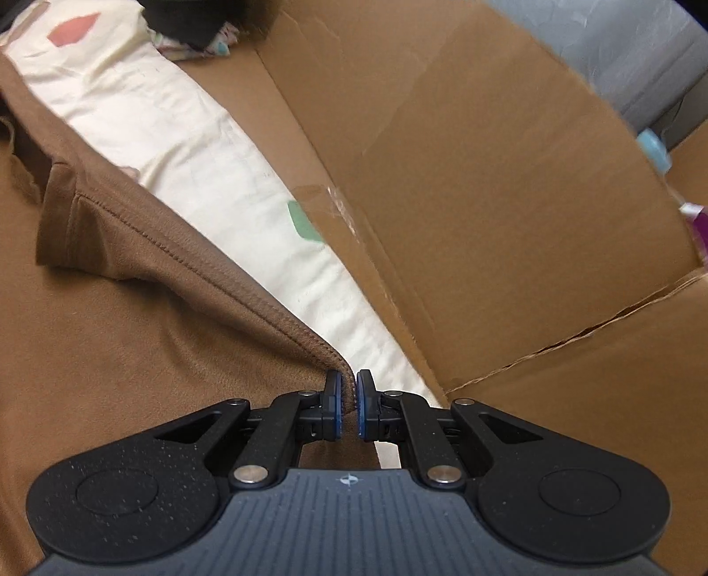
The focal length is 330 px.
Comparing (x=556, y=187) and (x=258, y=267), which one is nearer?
(x=556, y=187)

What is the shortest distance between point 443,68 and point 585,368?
0.673 ft

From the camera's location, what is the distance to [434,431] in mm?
71

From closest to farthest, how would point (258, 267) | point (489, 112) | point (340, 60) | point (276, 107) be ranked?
point (489, 112)
point (258, 267)
point (340, 60)
point (276, 107)

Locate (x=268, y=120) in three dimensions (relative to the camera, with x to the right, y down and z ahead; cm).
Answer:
(-9.1, -19.0, 30.2)

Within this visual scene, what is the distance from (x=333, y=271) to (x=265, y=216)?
0.209 ft

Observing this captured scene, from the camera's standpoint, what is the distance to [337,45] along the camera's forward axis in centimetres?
24.7

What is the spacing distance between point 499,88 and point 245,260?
0.632 feet

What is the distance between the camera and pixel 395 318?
25.2 cm

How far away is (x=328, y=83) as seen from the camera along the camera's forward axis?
0.272 meters

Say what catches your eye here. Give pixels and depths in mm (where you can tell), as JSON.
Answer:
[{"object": "cream sheet", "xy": [199, 146], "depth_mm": 222}, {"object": "cardboard box wall", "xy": [509, 177], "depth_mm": 163}, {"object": "brown shirt", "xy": [133, 355]}]

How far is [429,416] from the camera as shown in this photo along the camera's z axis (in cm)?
8.0

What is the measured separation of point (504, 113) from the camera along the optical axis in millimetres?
155

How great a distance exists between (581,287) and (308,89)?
316 mm

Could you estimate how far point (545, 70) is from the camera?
0.416ft

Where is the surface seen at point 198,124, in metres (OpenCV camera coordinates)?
(-0.135, -0.151, 0.231)

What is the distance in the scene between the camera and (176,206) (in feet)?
0.637

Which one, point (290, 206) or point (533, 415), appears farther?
point (290, 206)
